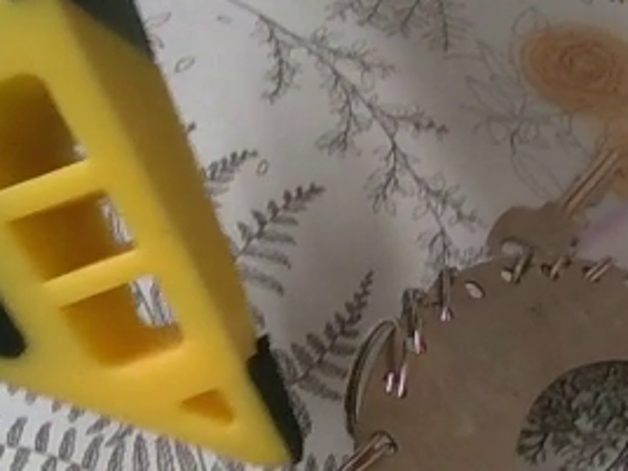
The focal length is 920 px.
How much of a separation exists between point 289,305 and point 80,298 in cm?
10.9

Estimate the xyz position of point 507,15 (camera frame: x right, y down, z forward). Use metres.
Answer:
(0.058, -0.066, 0.279)

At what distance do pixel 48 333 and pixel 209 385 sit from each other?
0.02 m

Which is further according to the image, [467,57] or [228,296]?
[467,57]

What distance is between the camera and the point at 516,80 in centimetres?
26.0

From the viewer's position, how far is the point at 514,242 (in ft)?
0.72

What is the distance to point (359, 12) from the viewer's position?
10.81 inches

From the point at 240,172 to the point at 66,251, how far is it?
129mm

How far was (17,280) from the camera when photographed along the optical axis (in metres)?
0.10

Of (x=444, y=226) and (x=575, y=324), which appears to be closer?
(x=575, y=324)

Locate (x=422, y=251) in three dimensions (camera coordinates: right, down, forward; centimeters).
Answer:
(2.6, 0.4, 21.7)

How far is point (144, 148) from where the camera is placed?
99mm

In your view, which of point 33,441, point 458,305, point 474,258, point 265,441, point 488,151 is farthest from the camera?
point 488,151

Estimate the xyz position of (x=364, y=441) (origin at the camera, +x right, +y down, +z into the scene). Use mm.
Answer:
(8, 31, 135)

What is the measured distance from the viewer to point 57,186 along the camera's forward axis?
9.3 cm

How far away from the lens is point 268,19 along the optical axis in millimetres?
269

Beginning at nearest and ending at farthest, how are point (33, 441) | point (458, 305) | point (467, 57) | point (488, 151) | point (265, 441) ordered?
point (265, 441) → point (458, 305) → point (33, 441) → point (488, 151) → point (467, 57)

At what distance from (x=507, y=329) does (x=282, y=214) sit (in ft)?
0.26

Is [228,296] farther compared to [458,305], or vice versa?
[458,305]

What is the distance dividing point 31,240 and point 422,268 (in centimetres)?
12.9

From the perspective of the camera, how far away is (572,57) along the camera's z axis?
0.878 feet

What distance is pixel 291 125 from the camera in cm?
24.2

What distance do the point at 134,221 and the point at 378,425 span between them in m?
0.06
